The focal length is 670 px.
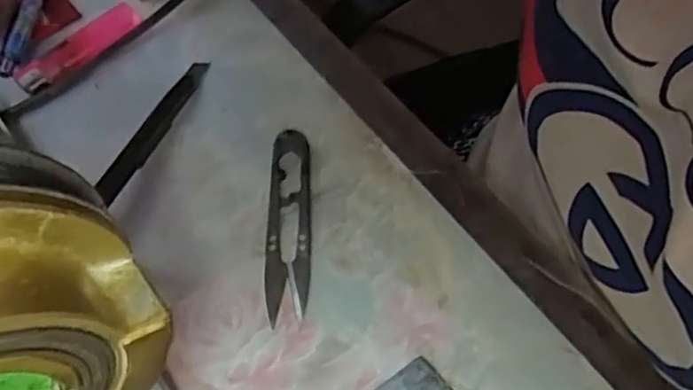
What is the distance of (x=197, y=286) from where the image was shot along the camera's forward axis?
325mm

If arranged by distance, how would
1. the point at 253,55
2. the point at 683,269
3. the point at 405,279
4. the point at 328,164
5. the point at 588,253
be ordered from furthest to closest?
the point at 253,55, the point at 328,164, the point at 405,279, the point at 588,253, the point at 683,269

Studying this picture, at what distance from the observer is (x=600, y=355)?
303 millimetres

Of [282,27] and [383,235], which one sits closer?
[383,235]

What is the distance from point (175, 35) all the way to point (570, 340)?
28.0 cm

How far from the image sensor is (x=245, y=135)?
0.367 meters

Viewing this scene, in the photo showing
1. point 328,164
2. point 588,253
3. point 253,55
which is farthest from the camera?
point 253,55

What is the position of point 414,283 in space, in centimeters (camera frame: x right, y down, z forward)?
(3.3, 4.2, 32.3)

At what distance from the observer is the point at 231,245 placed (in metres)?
0.337

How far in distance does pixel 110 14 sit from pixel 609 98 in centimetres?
29.2

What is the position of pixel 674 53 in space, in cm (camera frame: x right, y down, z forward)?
(10.5, -4.5, 21.5)

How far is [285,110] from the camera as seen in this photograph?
1.224 ft

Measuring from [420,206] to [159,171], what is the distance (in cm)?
14.0

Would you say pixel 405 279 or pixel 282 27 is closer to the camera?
pixel 405 279

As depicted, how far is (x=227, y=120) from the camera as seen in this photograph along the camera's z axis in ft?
1.215

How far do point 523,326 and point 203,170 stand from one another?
18.0cm

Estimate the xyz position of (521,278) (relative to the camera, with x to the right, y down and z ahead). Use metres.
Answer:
(0.084, 0.040, 0.320)

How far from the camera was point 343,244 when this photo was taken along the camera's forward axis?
0.333m

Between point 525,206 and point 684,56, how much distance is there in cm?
17.1

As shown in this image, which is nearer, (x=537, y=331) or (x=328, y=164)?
(x=537, y=331)

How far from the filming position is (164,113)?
1.186ft

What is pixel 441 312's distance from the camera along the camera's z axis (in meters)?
0.316

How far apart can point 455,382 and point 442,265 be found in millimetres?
56
